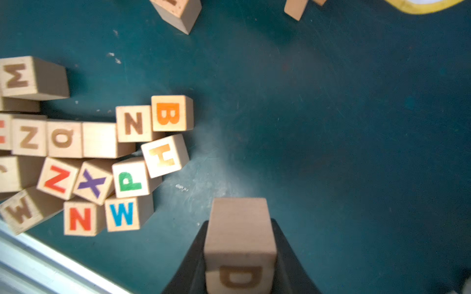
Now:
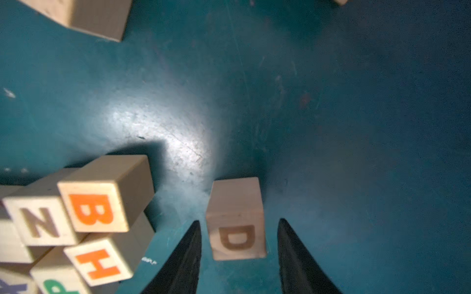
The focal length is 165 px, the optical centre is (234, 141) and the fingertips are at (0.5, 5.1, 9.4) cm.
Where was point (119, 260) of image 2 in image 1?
[175, 153]
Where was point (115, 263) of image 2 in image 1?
[173, 156]
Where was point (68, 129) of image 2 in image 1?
[148, 82]
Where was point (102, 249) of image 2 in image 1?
[167, 143]
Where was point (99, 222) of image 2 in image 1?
[169, 123]
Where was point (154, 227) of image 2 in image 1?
[189, 156]
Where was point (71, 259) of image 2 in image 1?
[144, 154]
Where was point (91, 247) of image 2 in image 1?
[160, 143]
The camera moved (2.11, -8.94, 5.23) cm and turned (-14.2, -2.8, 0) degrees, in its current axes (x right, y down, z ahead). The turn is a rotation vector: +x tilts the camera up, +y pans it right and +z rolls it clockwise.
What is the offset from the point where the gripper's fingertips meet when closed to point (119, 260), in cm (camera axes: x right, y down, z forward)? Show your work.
In image 1: (175, 153)
Lens distortion: small
With the camera's turn undone = (175, 153) rotated by (14.2, 2.8, 0) degrees = (183, 112)
Disparity in y = 112 - 260 = -148 px
Pixels from centre = 112 - 141 = -29 px
Depth = (focal length * move down - pixels from centre * move ahead) / disparity = (165 * (-8.94) - (-29) * 5.23) / (-148) = (-1475.1 - (-151.67)) / (-148) = -1323.43 / (-148) = 8.9 cm
Right of the camera ≈ -6.1 cm
Down from the camera ≈ 5.9 cm
From the fingertips = (right, down, depth) - fingertips = (-6.1, 5.9, 8.9) - (0.5, 5.1, 9.4) = (-6.6, 0.8, -0.5) cm
Between the fingers? no
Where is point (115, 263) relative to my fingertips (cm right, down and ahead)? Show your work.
In image 1: (173, 156)
Lens distortion: small
With the camera's turn undone = (173, 156) rotated by (14.2, 2.8, 0) degrees = (182, 115)
Disparity in y = 115 - 263 = -148 px
Pixels from centre = 115 - 141 = -26 px
Depth = (focal length * move down - pixels from centre * move ahead) / disparity = (165 * (-8.94) - (-26) * 5.23) / (-148) = (-1475.1 - (-135.98)) / (-148) = -1339.12 / (-148) = 9.0 cm
Right of the camera ≈ -6.5 cm
Down from the camera ≈ 6.2 cm
From the fingertips = (right, down, depth) - fingertips = (-6.5, 6.2, 9.0) - (0.5, 5.1, 9.4) = (-7.0, 1.1, -0.4) cm
Between the fingers? no
